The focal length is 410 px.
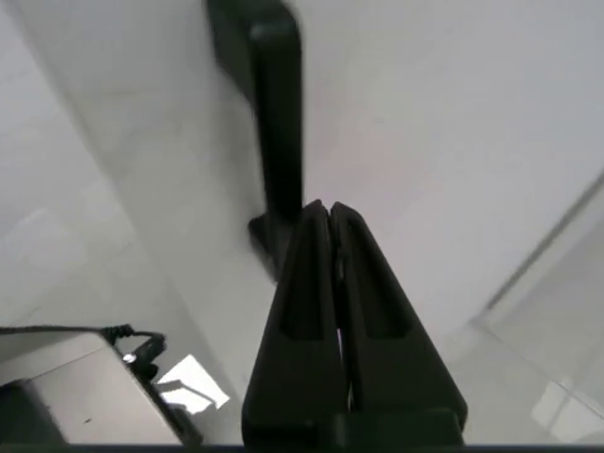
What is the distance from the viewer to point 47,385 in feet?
1.478

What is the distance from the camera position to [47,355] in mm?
475

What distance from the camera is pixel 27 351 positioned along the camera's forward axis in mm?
480

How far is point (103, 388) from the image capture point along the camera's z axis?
0.450m

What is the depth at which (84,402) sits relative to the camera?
439 millimetres

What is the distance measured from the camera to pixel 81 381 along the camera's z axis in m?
0.454

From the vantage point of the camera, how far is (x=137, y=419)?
0.437 metres

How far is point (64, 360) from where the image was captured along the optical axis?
0.471 meters
